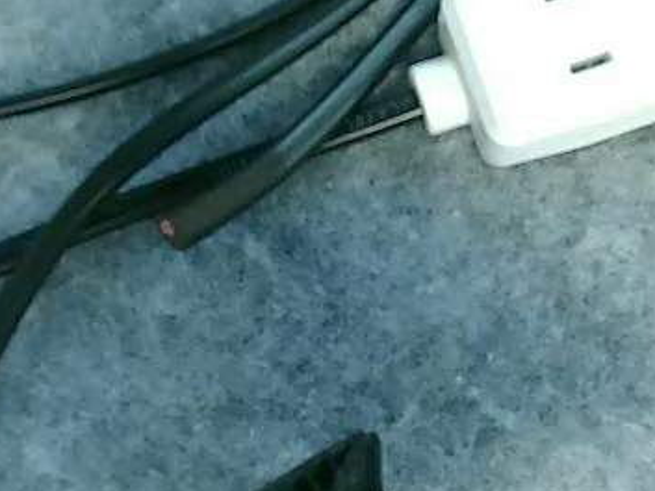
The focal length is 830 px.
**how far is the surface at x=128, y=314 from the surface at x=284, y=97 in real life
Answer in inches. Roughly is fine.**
Roughly 2 inches.

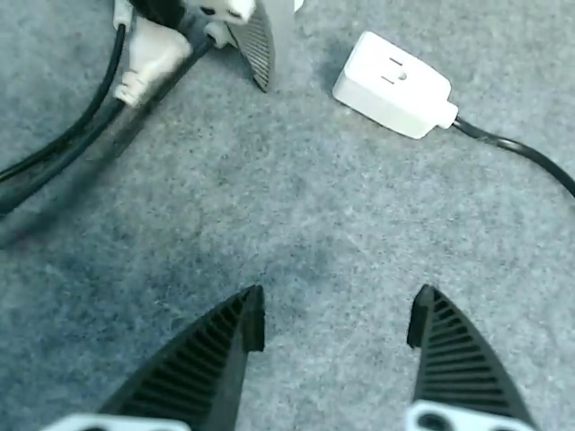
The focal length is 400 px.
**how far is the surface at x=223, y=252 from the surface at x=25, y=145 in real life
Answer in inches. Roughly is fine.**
Roughly 4 inches.

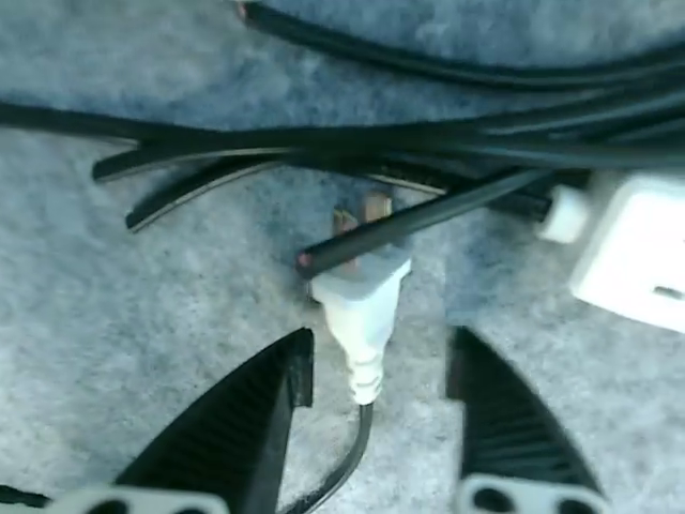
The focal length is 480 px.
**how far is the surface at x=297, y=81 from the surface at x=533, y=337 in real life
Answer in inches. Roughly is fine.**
Roughly 4 inches.

